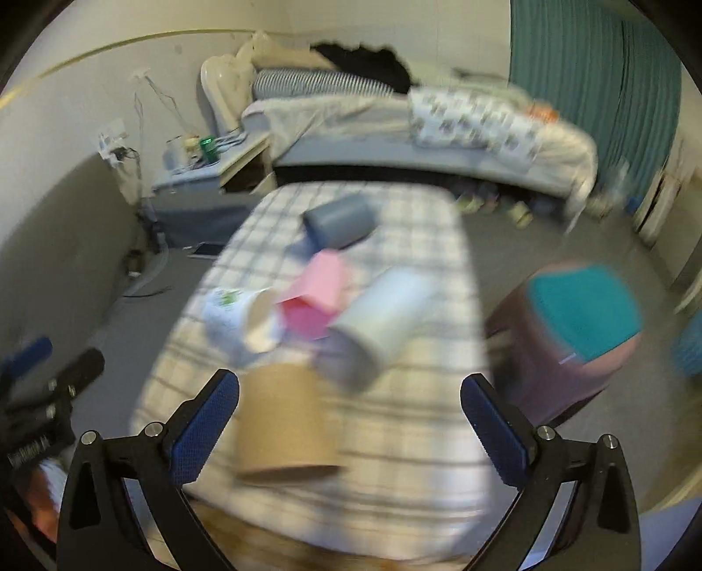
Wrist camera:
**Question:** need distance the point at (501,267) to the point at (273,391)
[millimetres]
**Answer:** The real-world distance between the point at (501,267) and the point at (273,391) is approximately 1176 millimetres.

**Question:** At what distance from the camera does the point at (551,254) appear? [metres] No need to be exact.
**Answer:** The point at (551,254) sits 1.13 metres from the camera.

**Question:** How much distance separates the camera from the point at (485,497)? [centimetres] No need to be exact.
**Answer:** The point at (485,497) appears at a camera distance of 17 centimetres.

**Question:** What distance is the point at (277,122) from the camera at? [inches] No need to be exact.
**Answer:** Relative to the camera, the point at (277,122) sits at a depth of 45 inches.

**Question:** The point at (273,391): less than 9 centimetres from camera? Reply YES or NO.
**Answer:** NO

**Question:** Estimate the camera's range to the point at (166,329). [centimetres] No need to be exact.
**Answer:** Measured from the camera, the point at (166,329) is 56 centimetres away.

